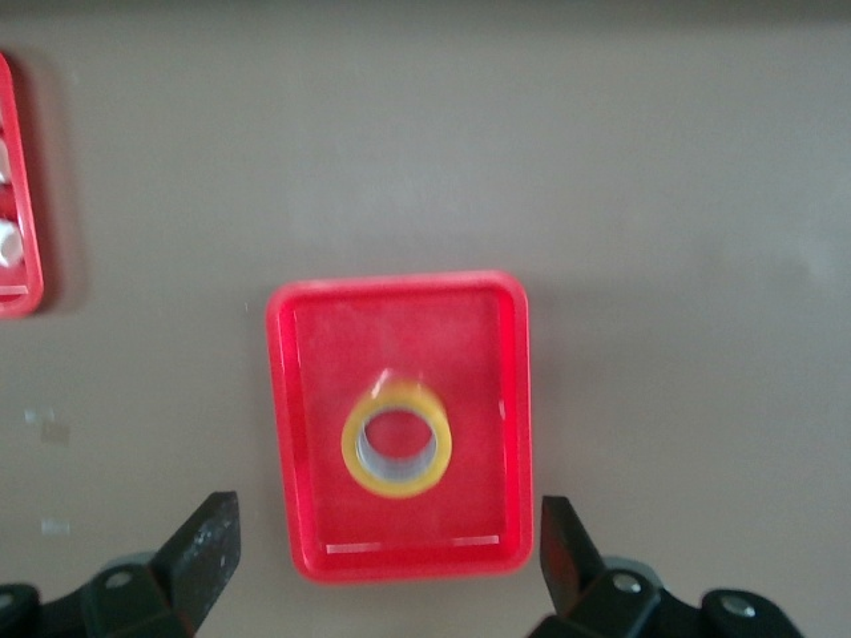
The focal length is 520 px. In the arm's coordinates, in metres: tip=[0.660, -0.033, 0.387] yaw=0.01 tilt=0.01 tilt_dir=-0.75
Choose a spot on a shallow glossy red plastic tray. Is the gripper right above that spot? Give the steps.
Shallow glossy red plastic tray: at (450, 332)
Spot straight below the gripper: (413, 332)
Gap right in the image ≈ 0.040 m
Gap up in the image ≈ 0.000 m
Image right, in the arm's axes = (cos(yaw), sin(yaw)) = (cos(0.01), sin(0.01)) = (1.000, 0.010)
Image up, in the arm's axes = (-sin(yaw), cos(yaw)) = (-0.010, 1.000)
Move = gap right × image right + gap up × image up = 0.040 × (1.000, 0.010) + 0.000 × (-0.010, 1.000) = (0.040, 0.000) m
New position = tip + move = (0.660, -0.033) + (0.040, 0.000) = (0.700, -0.033) m
Distance to move = √(0.040² + 0.000²) = 0.040 m
Lined up (within 0.02 m)? 0.040 ≥ 0.02, so no
